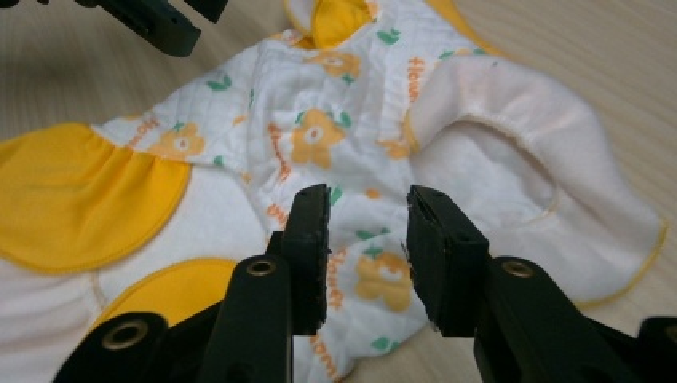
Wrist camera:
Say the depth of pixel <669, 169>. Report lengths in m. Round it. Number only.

0.17

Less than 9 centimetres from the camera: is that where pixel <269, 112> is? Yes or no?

No

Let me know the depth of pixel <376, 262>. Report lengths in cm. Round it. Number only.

14

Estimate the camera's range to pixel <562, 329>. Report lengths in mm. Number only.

53

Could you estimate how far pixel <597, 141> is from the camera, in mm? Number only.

145

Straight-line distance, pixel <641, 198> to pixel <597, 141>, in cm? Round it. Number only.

4

